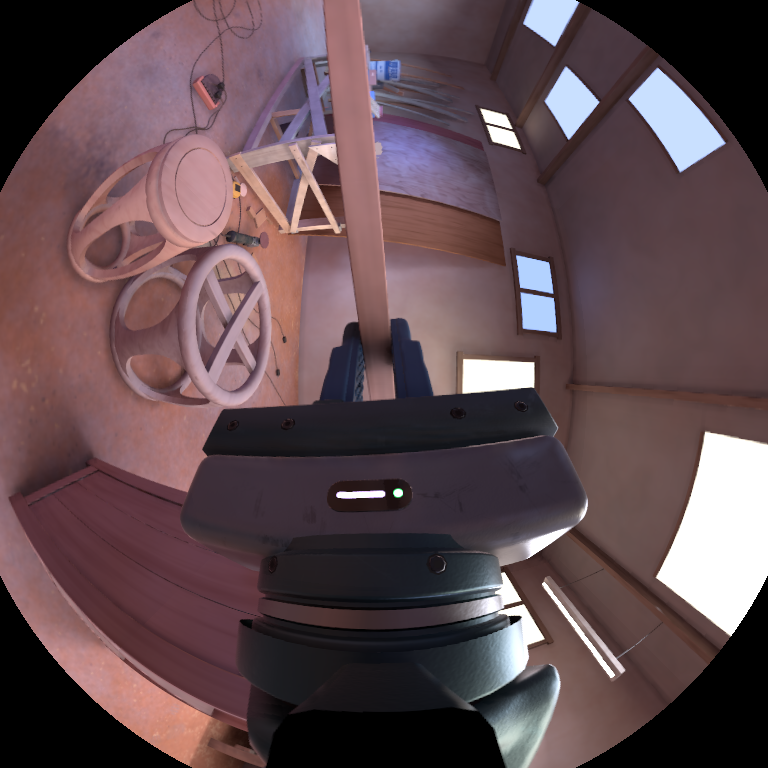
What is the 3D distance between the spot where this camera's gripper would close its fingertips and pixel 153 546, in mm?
442

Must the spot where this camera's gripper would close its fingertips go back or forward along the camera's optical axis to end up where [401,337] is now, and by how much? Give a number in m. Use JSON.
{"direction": "back", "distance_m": 0.027}

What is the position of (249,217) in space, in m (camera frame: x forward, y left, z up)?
(1.192, 0.814, 1.008)

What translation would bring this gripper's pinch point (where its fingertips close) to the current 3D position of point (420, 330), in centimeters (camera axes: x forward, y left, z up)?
(224.0, -35.0, 47.5)

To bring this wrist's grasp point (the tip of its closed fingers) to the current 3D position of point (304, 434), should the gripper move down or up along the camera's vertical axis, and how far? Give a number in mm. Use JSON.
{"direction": "down", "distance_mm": 46}

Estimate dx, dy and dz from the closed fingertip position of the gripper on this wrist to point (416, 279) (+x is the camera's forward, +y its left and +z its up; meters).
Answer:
(2.222, -0.323, 0.992)

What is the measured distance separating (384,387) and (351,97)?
15.5 centimetres

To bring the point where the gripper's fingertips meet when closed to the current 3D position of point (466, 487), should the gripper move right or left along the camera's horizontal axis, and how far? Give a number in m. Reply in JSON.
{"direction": "right", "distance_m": 0.023}

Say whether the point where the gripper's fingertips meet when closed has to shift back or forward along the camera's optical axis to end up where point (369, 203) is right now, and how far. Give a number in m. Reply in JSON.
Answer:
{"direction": "back", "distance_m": 0.070}

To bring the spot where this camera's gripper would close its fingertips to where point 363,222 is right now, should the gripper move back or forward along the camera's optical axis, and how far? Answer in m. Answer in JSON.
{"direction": "back", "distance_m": 0.064}

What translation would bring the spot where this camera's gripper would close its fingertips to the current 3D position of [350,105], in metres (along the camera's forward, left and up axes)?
(-0.101, 0.009, 0.081)

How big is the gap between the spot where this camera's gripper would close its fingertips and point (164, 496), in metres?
0.530

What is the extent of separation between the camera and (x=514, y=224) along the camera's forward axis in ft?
7.722

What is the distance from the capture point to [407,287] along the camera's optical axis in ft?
7.826

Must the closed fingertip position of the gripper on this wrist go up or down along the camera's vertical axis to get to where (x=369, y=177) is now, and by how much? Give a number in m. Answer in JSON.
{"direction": "up", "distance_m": 0.054}

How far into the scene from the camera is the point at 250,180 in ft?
3.275

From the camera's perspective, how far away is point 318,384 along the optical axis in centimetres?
241.8

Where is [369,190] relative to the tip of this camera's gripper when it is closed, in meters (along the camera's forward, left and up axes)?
(-0.074, 0.002, 0.049)
